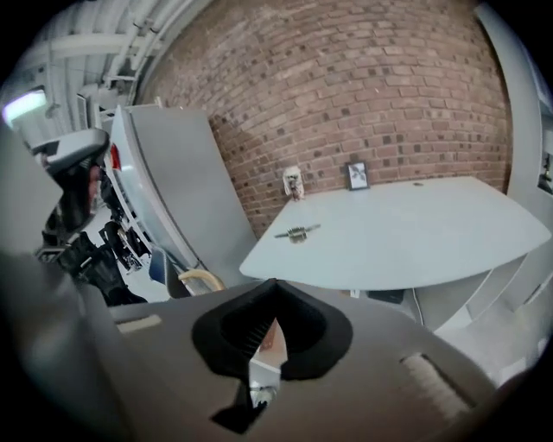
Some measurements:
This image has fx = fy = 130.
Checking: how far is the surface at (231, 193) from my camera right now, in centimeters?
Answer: Depth: 84.1 centimeters.
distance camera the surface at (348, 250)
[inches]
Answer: Looks like 12.1 inches.
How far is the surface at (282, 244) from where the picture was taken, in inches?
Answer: The depth is 16.6 inches.
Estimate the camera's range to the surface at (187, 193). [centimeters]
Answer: Depth: 56.4 centimeters.
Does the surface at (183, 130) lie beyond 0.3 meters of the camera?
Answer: yes
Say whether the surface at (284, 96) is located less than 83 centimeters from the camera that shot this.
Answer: yes
